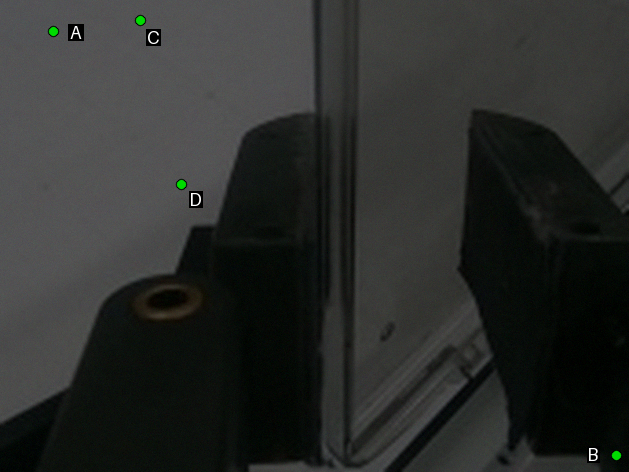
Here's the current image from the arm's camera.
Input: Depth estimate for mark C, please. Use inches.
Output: approximately 10.8 inches
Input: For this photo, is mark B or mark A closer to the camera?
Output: mark B
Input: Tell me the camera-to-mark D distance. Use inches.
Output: approximately 8.9 inches
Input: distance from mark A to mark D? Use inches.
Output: approximately 3.3 inches
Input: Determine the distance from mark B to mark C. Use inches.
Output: approximately 9.3 inches
